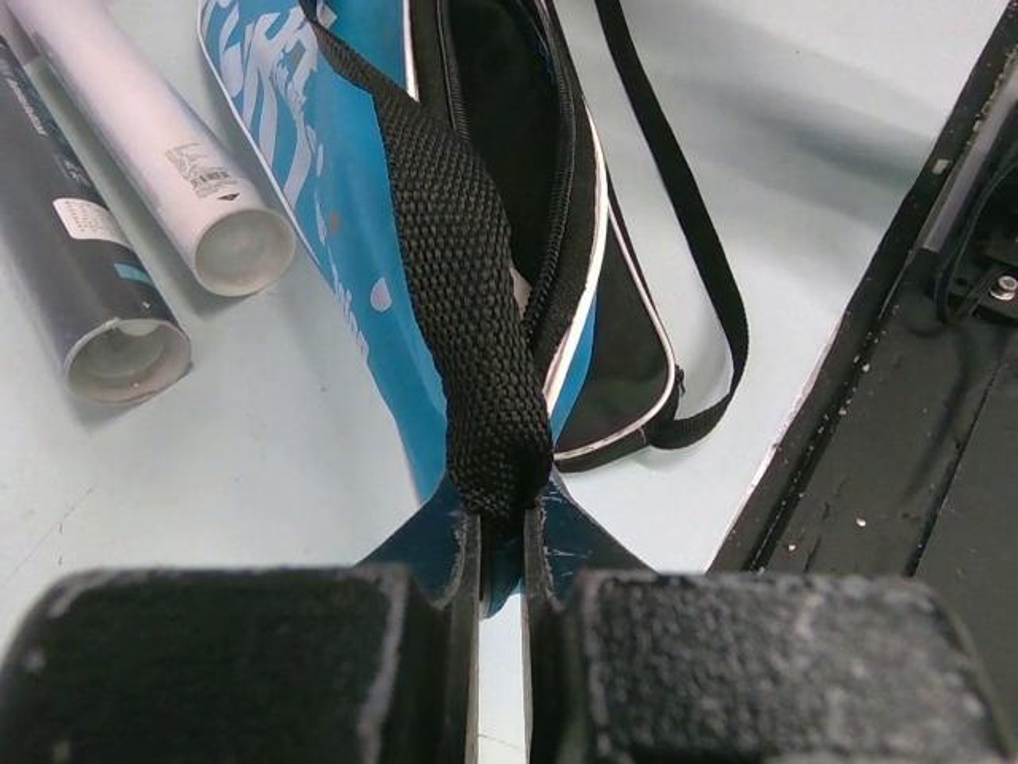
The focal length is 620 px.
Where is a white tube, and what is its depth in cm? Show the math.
Location: (239, 245)
Edges: (115, 158), (188, 108)
Span in the image = √((188 − 115)² + (158 − 108)²) = 88 px
Physical span ≈ 5.9 cm
Depth = focal length × physical span ÷ span in the image = 620 × 5.9 ÷ 88 = 41.6 cm
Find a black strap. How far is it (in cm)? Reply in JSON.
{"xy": [679, 433], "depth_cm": 31.5}
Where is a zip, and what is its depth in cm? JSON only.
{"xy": [543, 290], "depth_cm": 12.7}
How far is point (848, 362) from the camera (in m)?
0.356
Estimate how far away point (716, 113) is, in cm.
45.3
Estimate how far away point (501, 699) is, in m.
0.116
